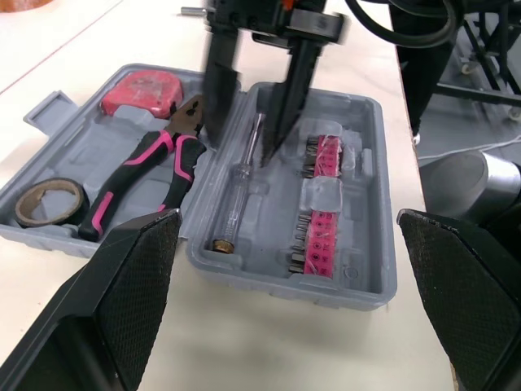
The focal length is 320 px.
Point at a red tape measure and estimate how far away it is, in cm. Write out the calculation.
Position in the image: (146, 85)
Edges: (110, 90), (182, 96)
Apparent size = sqrt((182 - 110)^2 + (96 - 90)^2) = 72 px
Real size: about 6.2 cm
Depth = focal length * real size / apparent size = 320 * 6.2 / 72 = 27.6 cm
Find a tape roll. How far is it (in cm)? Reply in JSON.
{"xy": [49, 200], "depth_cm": 21.2}
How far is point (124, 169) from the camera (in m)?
0.226
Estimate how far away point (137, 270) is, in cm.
6.9
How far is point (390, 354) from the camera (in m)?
0.165
